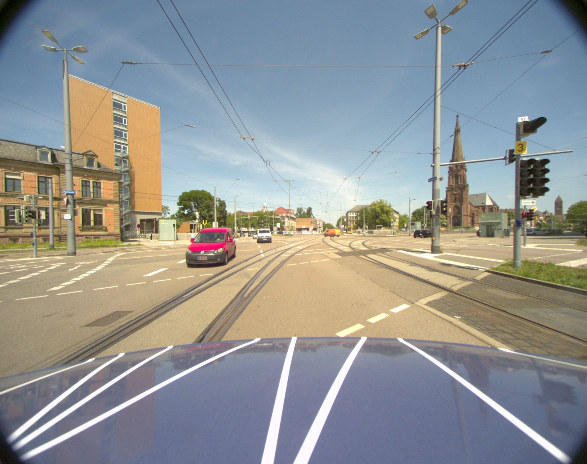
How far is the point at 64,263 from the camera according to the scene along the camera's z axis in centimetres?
1151

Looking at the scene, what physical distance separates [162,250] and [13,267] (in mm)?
8669

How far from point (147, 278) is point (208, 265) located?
2212 millimetres

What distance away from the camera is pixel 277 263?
1093 cm

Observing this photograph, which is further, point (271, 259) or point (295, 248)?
point (295, 248)

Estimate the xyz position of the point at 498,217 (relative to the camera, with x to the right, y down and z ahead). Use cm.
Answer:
(3375, -284, 3415)

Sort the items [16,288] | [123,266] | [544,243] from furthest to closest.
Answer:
[544,243], [123,266], [16,288]

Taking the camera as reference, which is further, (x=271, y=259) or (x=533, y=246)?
(x=533, y=246)

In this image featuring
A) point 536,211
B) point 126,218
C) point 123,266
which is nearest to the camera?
point 123,266

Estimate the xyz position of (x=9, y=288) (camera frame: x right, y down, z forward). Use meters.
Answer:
(-9.43, 1.78, 6.83)

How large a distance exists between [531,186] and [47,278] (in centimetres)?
1703

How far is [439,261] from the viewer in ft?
32.6

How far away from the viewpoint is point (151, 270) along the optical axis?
9.33m

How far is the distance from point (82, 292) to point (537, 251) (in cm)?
2595

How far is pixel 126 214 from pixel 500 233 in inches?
3214

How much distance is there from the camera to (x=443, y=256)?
12.0 metres

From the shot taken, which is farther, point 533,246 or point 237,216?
point 237,216

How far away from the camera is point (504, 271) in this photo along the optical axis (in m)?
7.18

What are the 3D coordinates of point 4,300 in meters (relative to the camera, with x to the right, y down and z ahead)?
(-7.89, 1.79, 5.60)

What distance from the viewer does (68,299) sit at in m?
5.52

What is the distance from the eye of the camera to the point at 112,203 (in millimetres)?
31809

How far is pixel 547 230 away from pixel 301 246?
70105 millimetres

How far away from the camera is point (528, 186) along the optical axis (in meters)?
5.97
